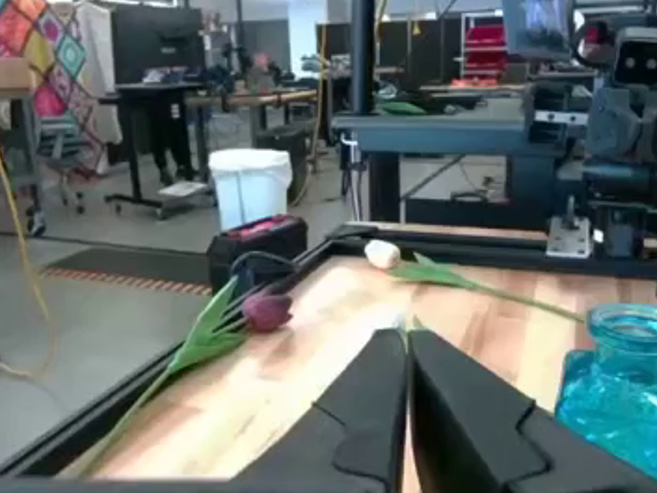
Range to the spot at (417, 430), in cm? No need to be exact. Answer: That's 9 cm.
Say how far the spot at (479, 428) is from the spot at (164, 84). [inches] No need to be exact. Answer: I get 178 in.
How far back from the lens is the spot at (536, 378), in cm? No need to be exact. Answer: Around 49 cm.
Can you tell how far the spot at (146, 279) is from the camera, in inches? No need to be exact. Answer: About 127 in.
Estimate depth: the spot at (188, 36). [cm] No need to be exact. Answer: Estimated at 438 cm.
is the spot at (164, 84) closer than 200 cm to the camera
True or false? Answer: false
